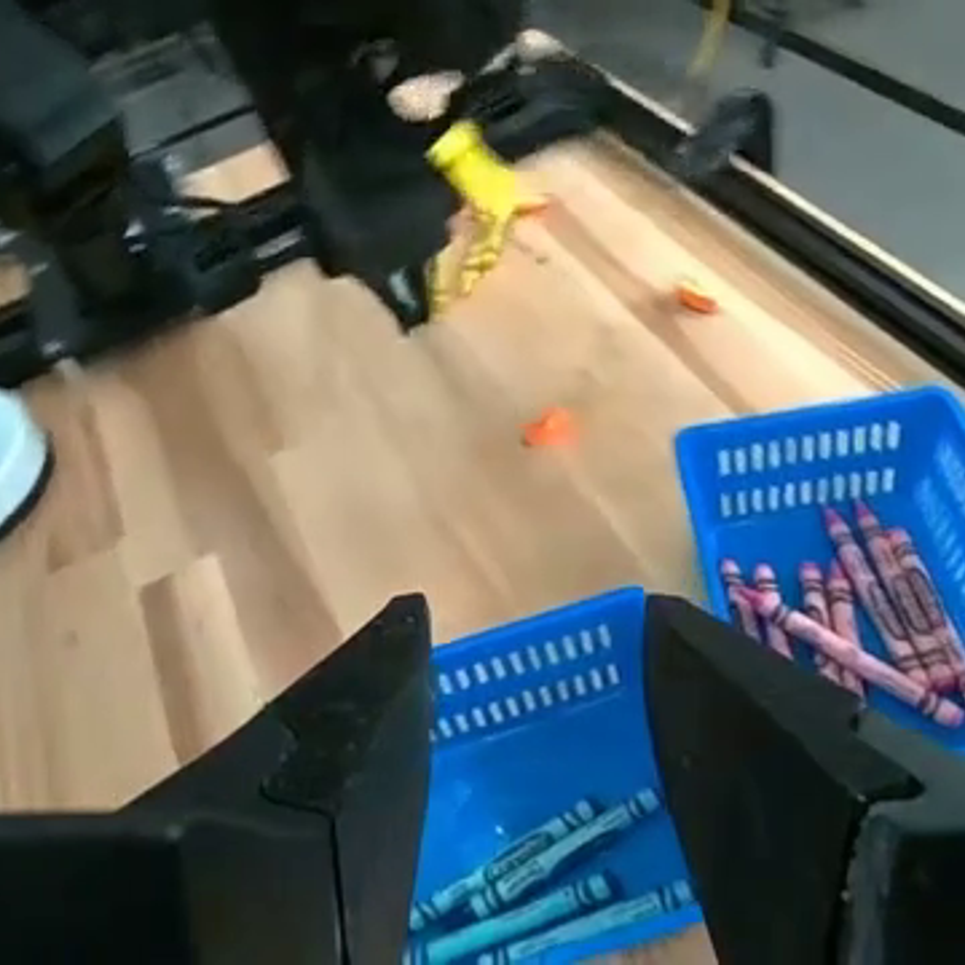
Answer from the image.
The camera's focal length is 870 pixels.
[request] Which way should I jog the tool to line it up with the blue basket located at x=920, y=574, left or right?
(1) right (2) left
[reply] (1)
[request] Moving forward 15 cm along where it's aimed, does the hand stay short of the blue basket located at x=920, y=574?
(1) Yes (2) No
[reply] (1)
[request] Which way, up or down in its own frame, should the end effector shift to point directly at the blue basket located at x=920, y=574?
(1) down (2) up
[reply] (1)
